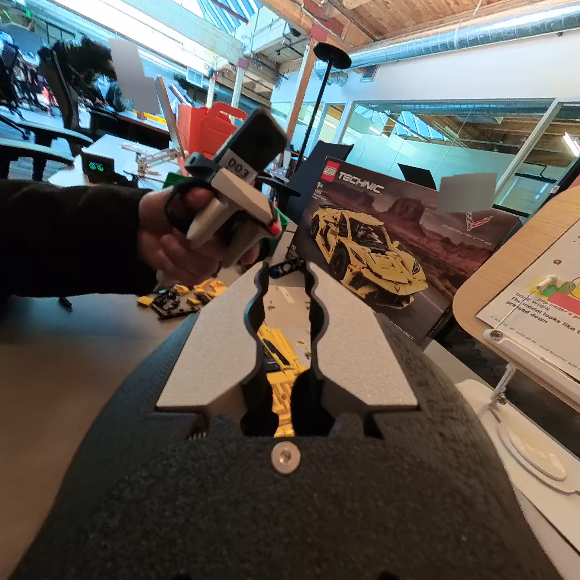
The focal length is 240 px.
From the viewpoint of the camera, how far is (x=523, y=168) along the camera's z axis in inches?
137.31

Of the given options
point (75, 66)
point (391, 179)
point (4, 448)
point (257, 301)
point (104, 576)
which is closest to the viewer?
point (104, 576)

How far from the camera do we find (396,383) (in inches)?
2.70

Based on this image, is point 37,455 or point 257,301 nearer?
point 257,301

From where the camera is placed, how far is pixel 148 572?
0.121ft

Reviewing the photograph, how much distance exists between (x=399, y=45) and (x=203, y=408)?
4951 mm

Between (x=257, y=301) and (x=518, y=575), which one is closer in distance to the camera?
(x=518, y=575)

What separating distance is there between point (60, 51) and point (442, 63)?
4.77m

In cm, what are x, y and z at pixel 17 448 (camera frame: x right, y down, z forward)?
(-19.1, 11.1, 17.0)

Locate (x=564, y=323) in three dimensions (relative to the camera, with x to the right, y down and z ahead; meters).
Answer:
(0.295, 0.037, 0.262)

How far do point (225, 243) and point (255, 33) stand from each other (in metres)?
7.08

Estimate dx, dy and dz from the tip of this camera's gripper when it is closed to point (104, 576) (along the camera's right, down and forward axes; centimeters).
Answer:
(-2.7, 5.8, -11.6)

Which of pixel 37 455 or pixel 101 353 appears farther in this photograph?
pixel 101 353

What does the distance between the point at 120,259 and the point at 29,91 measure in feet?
18.72

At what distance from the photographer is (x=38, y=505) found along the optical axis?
151 millimetres

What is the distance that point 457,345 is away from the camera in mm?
1994

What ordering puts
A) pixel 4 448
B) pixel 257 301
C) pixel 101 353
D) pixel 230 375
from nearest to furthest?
pixel 230 375 < pixel 257 301 < pixel 4 448 < pixel 101 353

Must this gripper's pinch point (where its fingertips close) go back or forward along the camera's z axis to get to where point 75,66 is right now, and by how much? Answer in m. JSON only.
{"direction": "forward", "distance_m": 2.361}

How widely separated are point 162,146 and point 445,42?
3.49 meters

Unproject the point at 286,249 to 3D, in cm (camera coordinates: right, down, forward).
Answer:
(-1.0, -12.2, 73.2)

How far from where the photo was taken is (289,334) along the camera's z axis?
371 mm

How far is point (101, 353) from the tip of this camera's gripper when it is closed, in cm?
23.3

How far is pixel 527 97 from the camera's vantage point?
2.85 m

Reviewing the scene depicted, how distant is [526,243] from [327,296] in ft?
1.18

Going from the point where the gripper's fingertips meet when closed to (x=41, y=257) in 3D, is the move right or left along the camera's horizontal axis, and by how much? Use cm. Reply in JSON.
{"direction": "left", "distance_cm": 24.2}

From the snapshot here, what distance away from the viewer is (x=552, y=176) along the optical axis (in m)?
3.38

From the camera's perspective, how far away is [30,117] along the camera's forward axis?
11.138 ft
